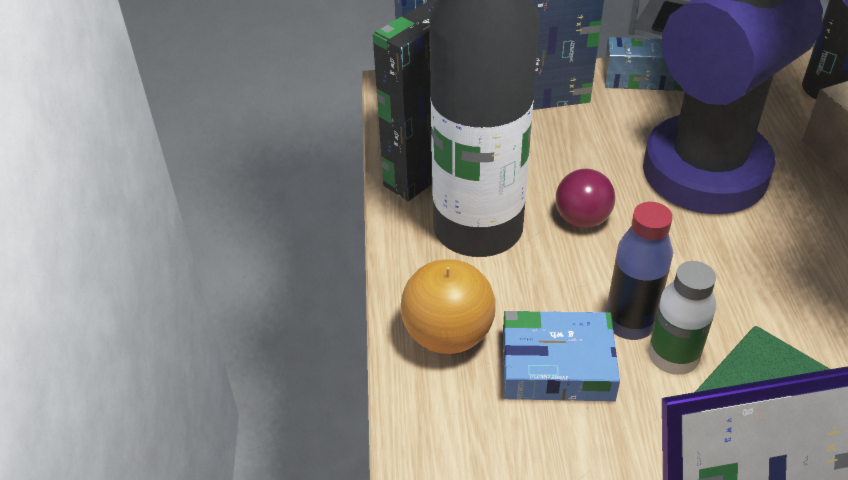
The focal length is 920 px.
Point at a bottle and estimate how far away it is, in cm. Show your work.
Location: (684, 319)
Edge pixels: (658, 311), (710, 323)
Apparent size = sqrt((710 - 658)^2 + (323 - 311)^2) = 53 px
Actual size ≈ 4.0 cm
Distance = focal length * actual size / apparent size = 920 * 4.0 / 53 = 69.4 cm
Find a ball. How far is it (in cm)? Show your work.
Location: (585, 198)
Edge pixels: (564, 219), (605, 177)
Apparent size = sqrt((605 - 564)^2 + (219 - 177)^2) = 59 px
Actual size ≈ 5.5 cm
Distance = focal length * actual size / apparent size = 920 * 5.5 / 59 = 85.8 cm
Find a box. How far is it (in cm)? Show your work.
Location: (559, 356)
Edge pixels: (504, 356), (616, 356)
Apparent size = 616 - 504 = 112 px
Actual size ≈ 9.1 cm
Distance = focal length * actual size / apparent size = 920 * 9.1 / 112 = 74.8 cm
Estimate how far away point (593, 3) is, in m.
0.937
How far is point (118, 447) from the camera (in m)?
0.925
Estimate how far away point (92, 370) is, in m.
0.861
